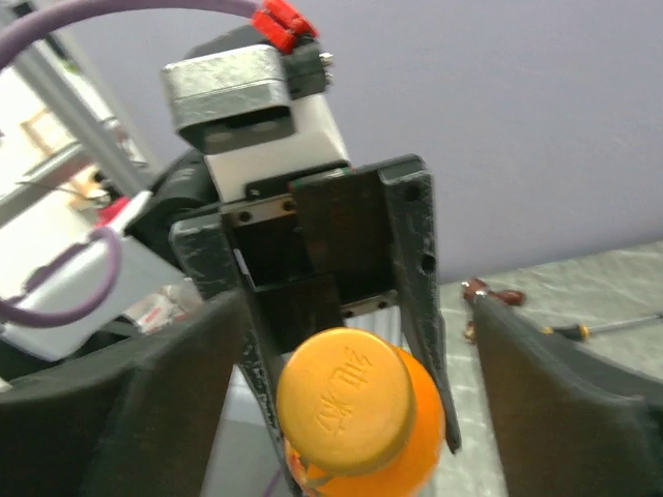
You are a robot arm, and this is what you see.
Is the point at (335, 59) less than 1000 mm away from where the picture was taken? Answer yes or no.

Yes

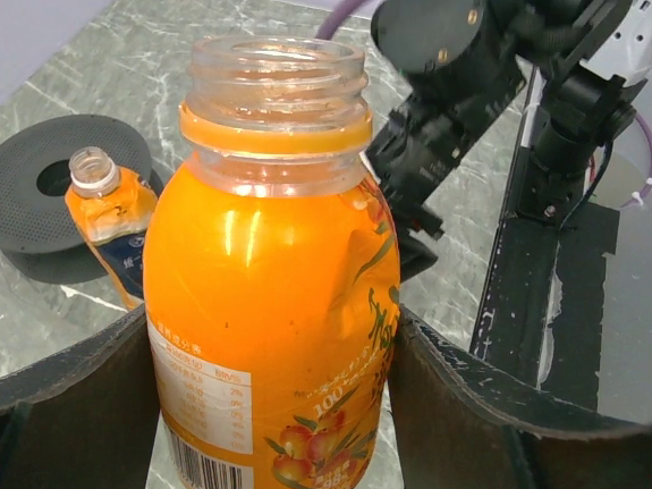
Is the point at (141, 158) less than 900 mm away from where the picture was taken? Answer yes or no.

Yes

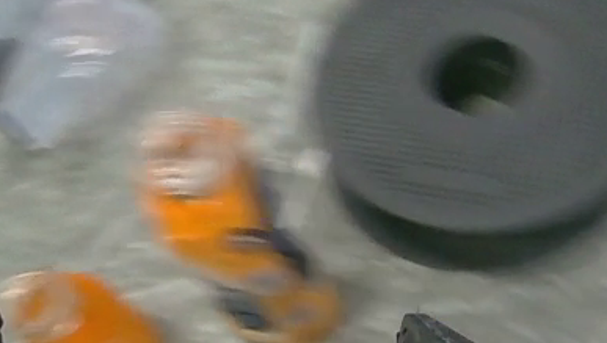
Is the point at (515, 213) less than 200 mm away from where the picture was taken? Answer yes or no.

No

